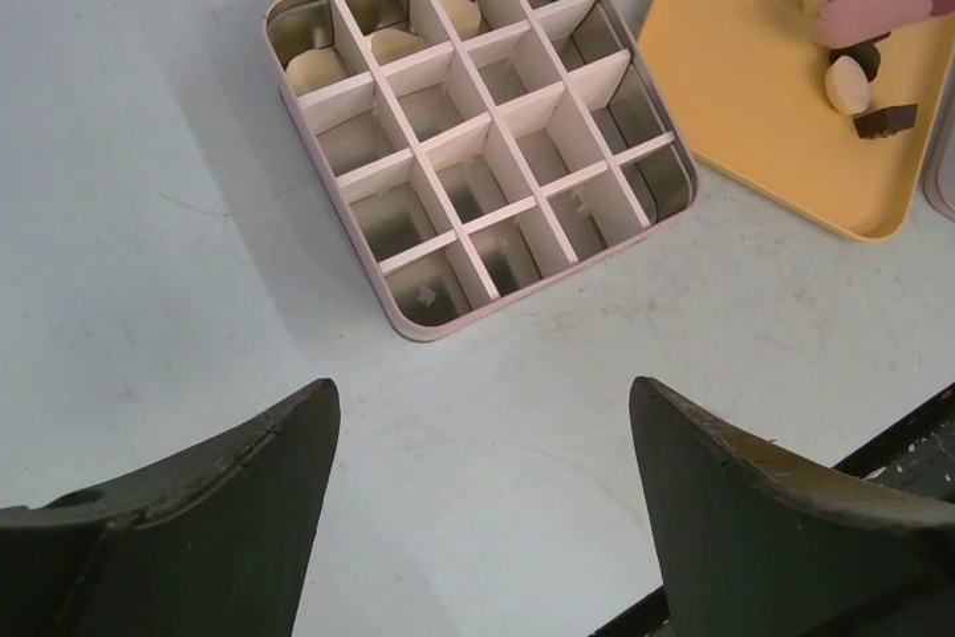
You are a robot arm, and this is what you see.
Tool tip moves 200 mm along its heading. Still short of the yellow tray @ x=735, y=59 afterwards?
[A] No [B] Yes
[B] Yes
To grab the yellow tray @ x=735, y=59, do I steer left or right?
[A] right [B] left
[A] right
